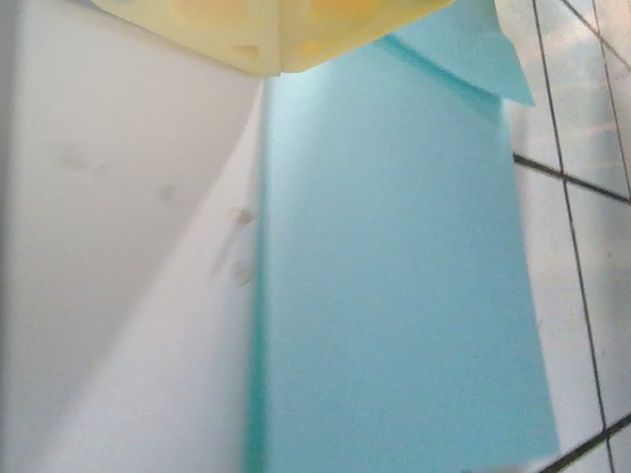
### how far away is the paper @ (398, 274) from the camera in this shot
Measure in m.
Its depth is about 0.110 m.

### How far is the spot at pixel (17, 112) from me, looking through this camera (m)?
Close to 0.059 m.

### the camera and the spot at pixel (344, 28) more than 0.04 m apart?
yes

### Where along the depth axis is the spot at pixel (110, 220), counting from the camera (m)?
0.066 m from the camera.

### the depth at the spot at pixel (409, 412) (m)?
Approximately 0.105 m.

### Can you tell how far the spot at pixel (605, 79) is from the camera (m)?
The spot at pixel (605, 79) sits about 0.274 m away.

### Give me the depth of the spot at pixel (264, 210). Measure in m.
Roughly 0.086 m.

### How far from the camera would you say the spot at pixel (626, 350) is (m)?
Somewhere near 0.217 m.

